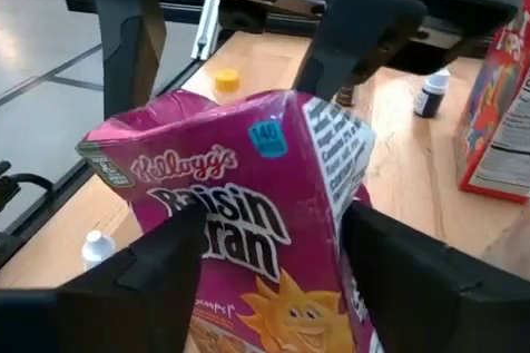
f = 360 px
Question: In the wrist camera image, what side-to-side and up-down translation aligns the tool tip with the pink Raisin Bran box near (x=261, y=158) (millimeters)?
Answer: Left: 5 mm, then up: 26 mm.

